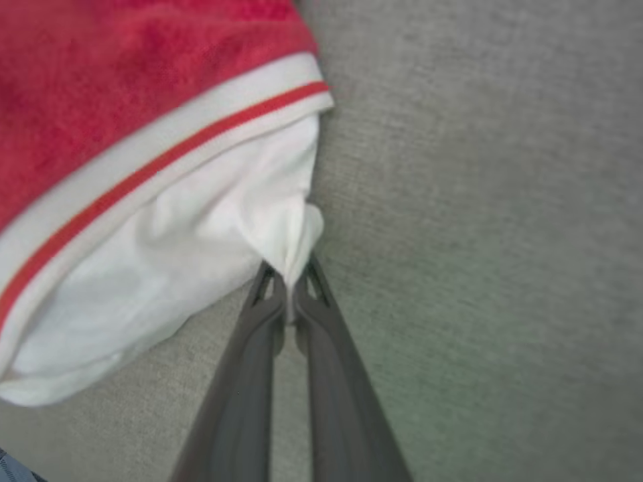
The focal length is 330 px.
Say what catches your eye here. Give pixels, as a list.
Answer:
- white sleeve (158,268)

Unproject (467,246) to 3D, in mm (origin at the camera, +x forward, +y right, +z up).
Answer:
(106, 45, -2)

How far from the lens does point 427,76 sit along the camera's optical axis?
4.08 inches

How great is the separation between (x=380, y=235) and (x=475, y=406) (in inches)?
2.50

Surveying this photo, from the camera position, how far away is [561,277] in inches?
4.11

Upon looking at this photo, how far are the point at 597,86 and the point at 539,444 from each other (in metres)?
0.111

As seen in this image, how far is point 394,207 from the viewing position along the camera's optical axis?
4.21 inches

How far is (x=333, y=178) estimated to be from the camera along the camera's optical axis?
0.107 metres

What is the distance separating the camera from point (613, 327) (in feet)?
0.343

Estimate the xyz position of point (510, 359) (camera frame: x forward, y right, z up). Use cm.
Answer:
(10.8, 5.9, -3.7)

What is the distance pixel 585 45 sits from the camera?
10.0 centimetres

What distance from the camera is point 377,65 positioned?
105 millimetres

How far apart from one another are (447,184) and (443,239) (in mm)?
17

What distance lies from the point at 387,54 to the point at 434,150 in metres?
0.034

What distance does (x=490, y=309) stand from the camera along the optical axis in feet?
0.351
